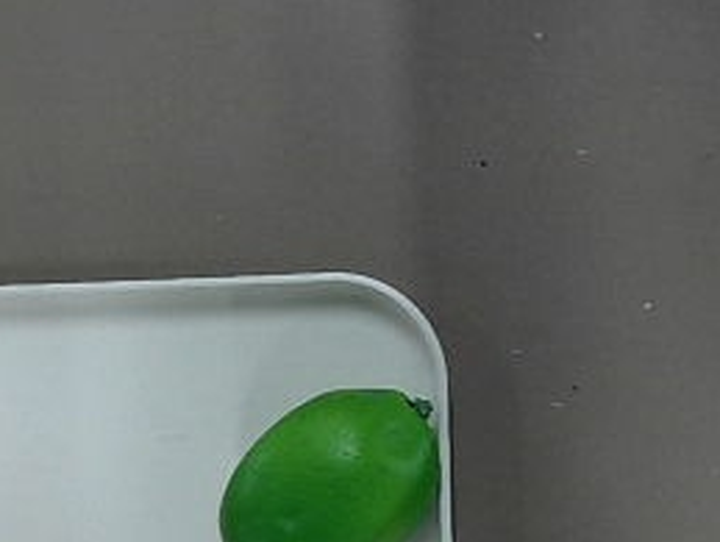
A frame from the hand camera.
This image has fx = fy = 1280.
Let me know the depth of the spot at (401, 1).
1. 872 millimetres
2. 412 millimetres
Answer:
2.
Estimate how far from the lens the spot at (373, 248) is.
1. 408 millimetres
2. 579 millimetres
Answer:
1.
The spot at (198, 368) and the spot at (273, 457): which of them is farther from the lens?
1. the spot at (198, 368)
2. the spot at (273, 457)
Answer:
1.
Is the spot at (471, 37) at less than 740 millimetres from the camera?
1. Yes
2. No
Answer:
1.
